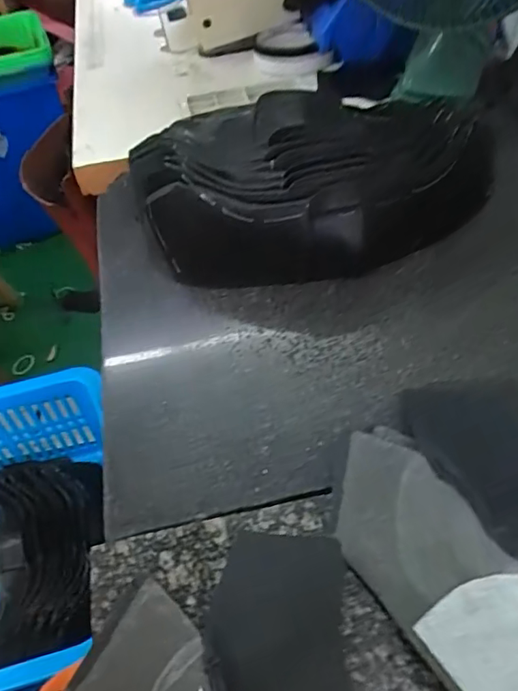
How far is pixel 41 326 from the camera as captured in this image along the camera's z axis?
1.41 m

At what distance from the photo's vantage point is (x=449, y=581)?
233 millimetres

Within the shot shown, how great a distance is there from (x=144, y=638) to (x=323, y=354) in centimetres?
19.2

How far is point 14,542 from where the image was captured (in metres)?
0.77

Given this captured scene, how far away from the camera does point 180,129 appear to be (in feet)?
1.41

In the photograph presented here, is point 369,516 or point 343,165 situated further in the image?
point 343,165

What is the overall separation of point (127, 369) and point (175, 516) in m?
0.11

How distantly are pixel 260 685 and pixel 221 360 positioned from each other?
187 millimetres

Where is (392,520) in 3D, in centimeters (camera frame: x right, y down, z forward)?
(6.6, 8.7, 25.8)

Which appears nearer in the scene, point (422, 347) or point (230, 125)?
point (422, 347)

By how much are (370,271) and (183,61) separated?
46.4 cm

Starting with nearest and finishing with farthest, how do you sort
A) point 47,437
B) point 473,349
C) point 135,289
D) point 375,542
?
1. point 375,542
2. point 473,349
3. point 135,289
4. point 47,437

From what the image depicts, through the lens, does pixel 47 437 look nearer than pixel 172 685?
No

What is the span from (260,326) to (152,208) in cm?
12.1

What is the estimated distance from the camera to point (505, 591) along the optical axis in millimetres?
213

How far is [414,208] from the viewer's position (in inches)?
14.17

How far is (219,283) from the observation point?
1.275ft

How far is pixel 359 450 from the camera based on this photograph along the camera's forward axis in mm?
278

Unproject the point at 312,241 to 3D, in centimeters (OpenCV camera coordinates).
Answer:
(3.6, -7.1, 35.5)

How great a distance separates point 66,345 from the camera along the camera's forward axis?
1.36 metres

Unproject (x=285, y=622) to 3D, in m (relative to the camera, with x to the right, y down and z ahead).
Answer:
(0.012, 0.126, 0.237)

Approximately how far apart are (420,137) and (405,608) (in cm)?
30.8

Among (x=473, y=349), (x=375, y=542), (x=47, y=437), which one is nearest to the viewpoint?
(x=375, y=542)
